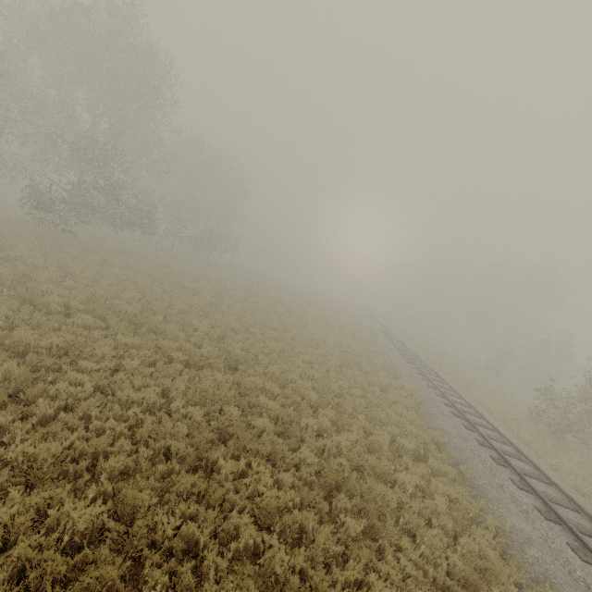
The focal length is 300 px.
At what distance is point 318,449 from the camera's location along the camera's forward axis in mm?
8516

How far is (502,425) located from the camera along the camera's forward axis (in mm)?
18016

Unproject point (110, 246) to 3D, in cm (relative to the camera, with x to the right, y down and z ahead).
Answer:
(-1679, -448, 2680)

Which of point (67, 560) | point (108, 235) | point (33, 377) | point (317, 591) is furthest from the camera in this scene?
point (108, 235)

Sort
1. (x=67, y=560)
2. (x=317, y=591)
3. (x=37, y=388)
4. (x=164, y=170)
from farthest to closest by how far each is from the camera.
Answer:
1. (x=164, y=170)
2. (x=37, y=388)
3. (x=317, y=591)
4. (x=67, y=560)

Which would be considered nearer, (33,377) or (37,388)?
(37,388)

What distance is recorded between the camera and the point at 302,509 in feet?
19.9

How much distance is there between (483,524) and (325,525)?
4.63m

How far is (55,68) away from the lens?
2159 centimetres

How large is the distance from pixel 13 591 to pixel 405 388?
16.2 metres

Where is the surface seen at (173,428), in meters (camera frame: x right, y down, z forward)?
(-2.97, 3.22, 7.18)

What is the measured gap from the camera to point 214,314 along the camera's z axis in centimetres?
1700

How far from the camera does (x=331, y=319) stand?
107 feet

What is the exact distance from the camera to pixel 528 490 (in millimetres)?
9578

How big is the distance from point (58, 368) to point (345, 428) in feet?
28.8

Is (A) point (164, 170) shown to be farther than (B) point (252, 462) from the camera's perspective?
Yes

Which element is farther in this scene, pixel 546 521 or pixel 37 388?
pixel 546 521

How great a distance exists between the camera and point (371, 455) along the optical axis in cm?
926

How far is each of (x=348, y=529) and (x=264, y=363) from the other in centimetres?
787

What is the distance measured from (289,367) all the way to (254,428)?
190 inches
